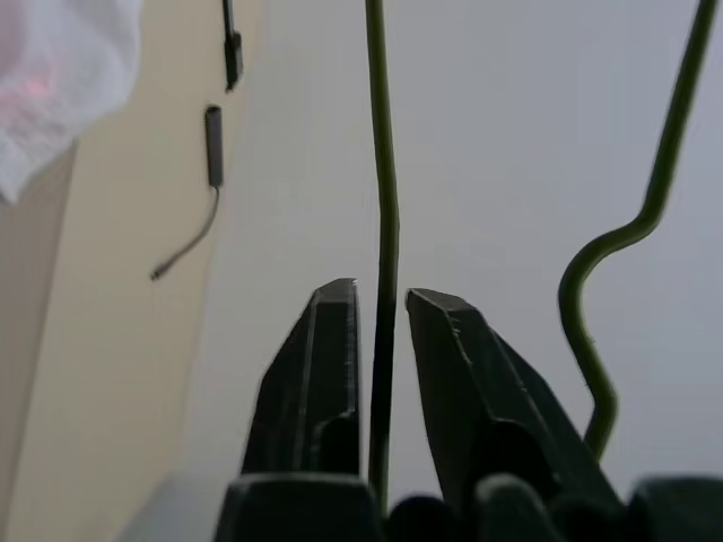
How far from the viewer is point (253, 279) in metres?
0.649

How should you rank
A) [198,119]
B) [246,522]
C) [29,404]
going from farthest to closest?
[198,119] → [29,404] → [246,522]

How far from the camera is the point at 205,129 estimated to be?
1.717ft

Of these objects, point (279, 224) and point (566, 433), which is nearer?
point (566, 433)

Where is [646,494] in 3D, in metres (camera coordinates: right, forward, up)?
(0.034, 0.051, -0.026)

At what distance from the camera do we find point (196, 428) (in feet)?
2.186

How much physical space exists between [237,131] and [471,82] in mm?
335

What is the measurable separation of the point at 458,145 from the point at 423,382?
0.576 meters

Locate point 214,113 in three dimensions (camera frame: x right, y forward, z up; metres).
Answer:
(-0.166, 0.521, 0.184)

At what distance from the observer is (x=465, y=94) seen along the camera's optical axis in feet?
1.996

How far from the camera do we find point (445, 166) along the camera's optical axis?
61.1 centimetres

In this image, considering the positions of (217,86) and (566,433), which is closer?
(566,433)

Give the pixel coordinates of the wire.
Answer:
[381, 136]

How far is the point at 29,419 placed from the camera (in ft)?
1.047

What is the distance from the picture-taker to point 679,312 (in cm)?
58.6

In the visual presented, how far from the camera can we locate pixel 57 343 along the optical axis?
1.069 ft

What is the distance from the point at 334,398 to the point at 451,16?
0.678m

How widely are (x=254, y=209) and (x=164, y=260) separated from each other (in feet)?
0.611
